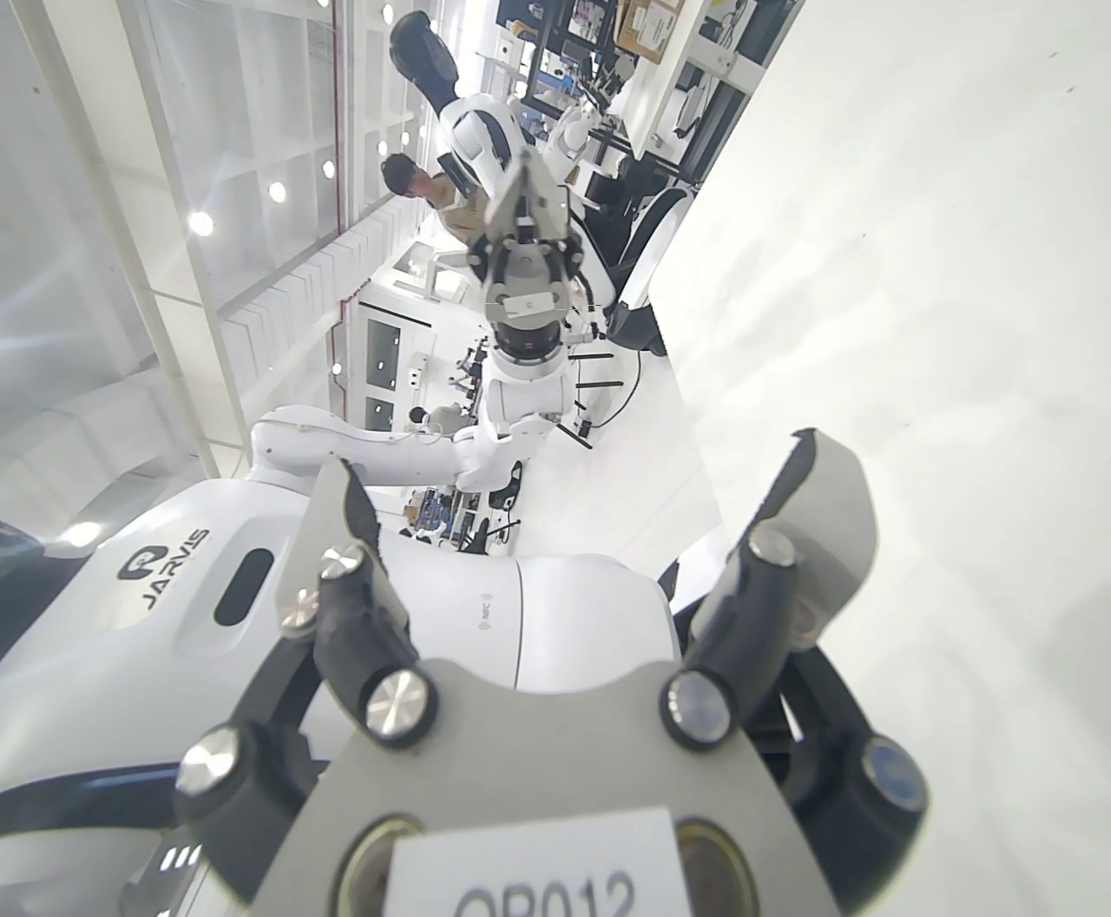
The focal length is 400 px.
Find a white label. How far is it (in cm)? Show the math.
Location: (614, 864)
Opposite edges: (392, 862), (680, 862)
Apparent size = 680 − 392 = 288 px
True size ≈ 3.1 cm
Depth = focal length × true size / apparent size = 400 × 3.1 / 288 = 4.3 cm
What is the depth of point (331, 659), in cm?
6.6
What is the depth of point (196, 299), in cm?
396.7
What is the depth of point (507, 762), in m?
0.051
